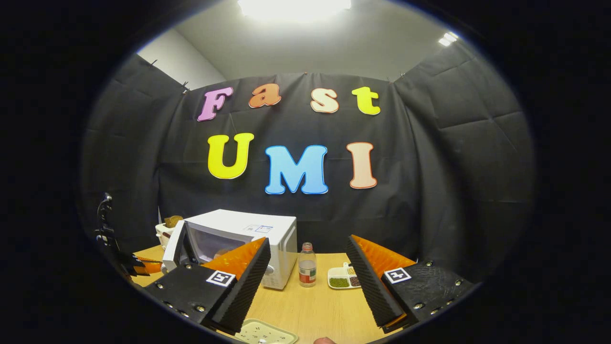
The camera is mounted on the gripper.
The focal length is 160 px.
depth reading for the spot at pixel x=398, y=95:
775 millimeters
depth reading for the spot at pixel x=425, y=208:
549 millimeters
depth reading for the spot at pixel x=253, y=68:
1698 millimeters
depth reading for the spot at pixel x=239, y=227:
462 millimeters
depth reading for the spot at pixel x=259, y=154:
838 millimeters
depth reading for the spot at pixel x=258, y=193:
822 millimeters
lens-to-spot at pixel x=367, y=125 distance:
844 millimeters
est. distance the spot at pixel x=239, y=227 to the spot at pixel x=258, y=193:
373 millimeters
